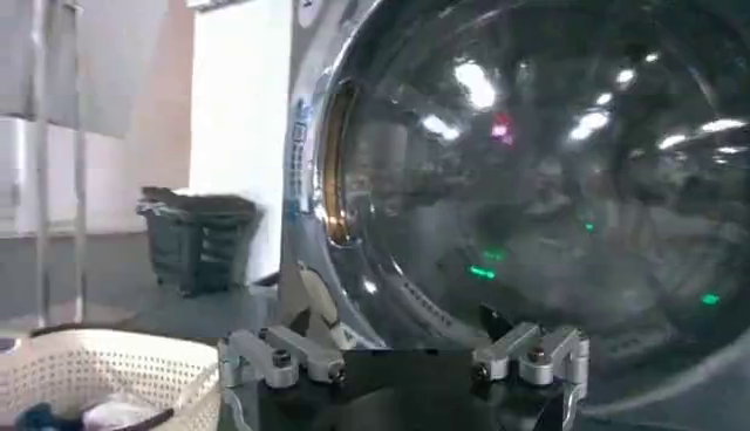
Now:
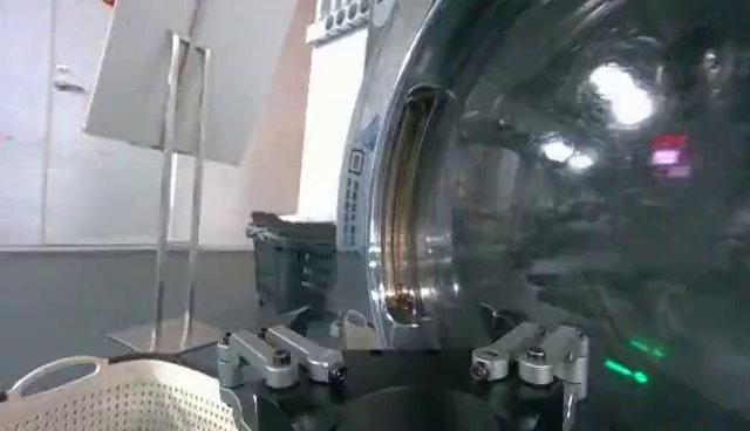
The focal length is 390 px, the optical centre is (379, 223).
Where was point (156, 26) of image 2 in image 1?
out of view
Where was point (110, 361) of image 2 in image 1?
[32, 334]
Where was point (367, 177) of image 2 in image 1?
[310, 144]
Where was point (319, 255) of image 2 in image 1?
[219, 228]
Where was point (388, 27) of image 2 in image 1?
[314, 30]
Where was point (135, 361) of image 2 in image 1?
[60, 332]
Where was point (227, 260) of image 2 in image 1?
[106, 243]
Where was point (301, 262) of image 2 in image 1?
[201, 236]
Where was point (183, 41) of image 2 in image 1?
out of view
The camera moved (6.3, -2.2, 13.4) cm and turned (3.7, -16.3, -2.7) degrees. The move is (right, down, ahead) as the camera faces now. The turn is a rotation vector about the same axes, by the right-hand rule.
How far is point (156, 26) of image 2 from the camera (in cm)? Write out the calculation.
Same point in image 1: out of view, so can't triangulate
Depth by eye ~ 121.4 cm
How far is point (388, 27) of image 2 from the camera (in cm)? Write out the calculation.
Same point in image 1: (314, 30)
Lens distortion: small
Without the rotation = (314, 30) rotated by (-3.7, 16.3, 2.7) degrees = (434, 61)
Parallax in x = 434 - 388 = 46 px
Pixels from centre = 434 - 379 = 55 px
Depth = (focal length * move right - pixels from centre * move ahead) / parallax = (390 * 6.3 - 55 * 13.4) / 46 = (2457 - 737) / 46 = 1720 / 46 = 37.4 cm
